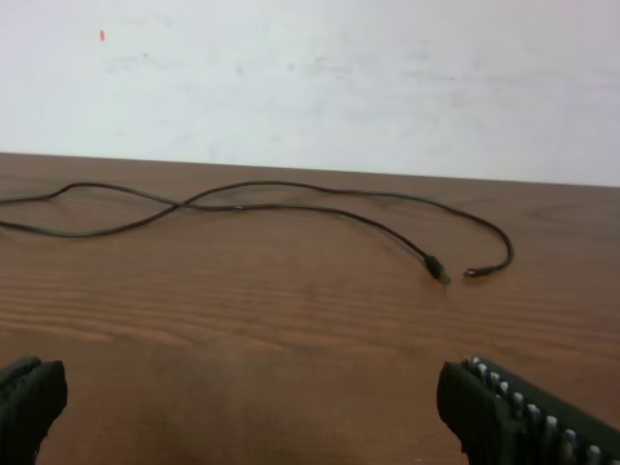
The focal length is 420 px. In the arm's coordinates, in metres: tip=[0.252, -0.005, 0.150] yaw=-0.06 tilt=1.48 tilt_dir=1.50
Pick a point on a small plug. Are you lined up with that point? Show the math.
Small plug: pixel (434, 265)
Going straight down, the gripper lands: below the image
Gap right in the image: about 0.184 m
Gap up in the image: about 0.267 m
Image right, in the arm's axes = (cos(yaw), sin(yaw)) = (cos(-0.06), sin(-0.06)) = (0.998, -0.060)
Image up, in the arm's axes = (-sin(yaw), cos(yaw)) = (0.060, 0.998)
Move = gap right * image right + gap up * image up = 0.184 * (0.998, -0.060) + 0.267 * (0.060, 0.998) = (0.200, 0.255) m
Target = tip + move = (0.252, -0.005) + (0.200, 0.255) = (0.452, 0.250) m
Length of the move = sqrt(0.200^2 + 0.255^2) = 0.324 m
Lined up (within 0.02 m)? 0.324 >= 0.02, so no
